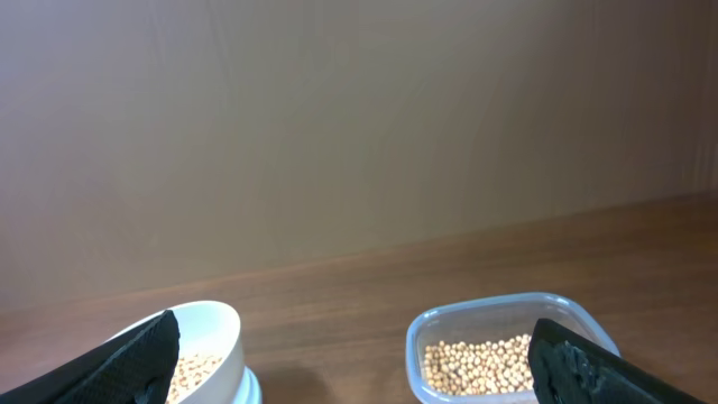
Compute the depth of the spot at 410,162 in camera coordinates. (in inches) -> 24.0 in.
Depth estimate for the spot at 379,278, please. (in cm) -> 57.8 cm.
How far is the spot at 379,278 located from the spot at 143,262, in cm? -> 46.7 cm.
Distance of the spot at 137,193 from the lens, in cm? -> 65.0 cm.
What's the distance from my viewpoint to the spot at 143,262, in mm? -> 701 mm.
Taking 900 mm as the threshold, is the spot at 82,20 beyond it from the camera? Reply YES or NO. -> NO.
